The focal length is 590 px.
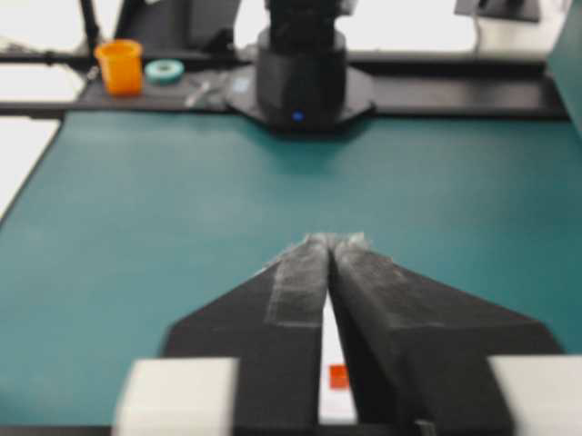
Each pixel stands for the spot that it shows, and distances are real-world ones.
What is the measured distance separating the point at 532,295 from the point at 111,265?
1.276ft

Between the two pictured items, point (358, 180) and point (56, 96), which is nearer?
point (358, 180)

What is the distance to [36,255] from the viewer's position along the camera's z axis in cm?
55.7

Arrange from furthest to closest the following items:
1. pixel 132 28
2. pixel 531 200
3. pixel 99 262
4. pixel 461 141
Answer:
pixel 132 28 → pixel 461 141 → pixel 531 200 → pixel 99 262

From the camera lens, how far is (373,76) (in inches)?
34.57

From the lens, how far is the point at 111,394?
443 millimetres

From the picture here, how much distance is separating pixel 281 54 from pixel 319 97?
0.244 ft

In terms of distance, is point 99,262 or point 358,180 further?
point 358,180

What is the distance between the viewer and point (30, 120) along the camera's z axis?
76.9 centimetres

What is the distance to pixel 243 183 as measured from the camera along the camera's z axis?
661mm

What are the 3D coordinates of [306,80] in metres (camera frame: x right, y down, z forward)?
(0.024, -0.183, 0.738)

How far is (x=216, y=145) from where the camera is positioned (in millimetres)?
720

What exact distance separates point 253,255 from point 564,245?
1.032 ft

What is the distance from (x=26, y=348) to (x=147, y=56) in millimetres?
547

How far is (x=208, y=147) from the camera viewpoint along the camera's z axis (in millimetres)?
715

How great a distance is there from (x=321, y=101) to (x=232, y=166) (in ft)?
0.52

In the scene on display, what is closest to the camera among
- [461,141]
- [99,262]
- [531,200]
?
[99,262]

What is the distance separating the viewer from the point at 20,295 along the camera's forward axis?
517 millimetres

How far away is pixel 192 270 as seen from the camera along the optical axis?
0.55 m

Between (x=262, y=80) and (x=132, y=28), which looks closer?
(x=262, y=80)

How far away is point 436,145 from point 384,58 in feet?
0.75

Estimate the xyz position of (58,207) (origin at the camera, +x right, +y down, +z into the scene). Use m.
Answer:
(-0.238, -0.020, 0.615)

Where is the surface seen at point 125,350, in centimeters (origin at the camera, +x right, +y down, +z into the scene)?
(-13.1, 9.9, 47.5)
